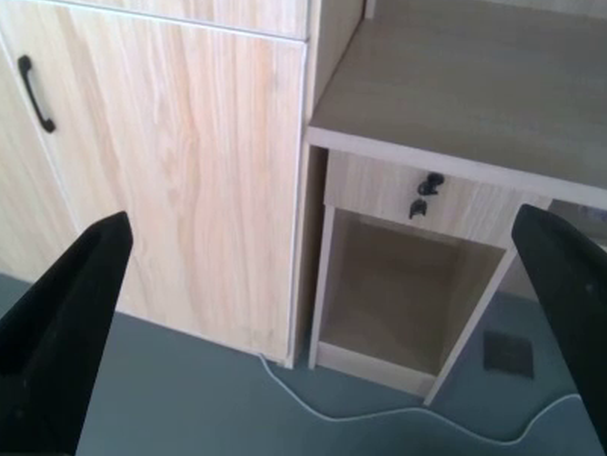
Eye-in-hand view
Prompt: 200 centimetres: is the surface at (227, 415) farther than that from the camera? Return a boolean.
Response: false

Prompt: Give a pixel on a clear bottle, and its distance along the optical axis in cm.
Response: I don't see a clear bottle.

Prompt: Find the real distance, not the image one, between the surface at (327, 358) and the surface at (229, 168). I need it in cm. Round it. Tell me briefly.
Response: Around 51 centimetres.

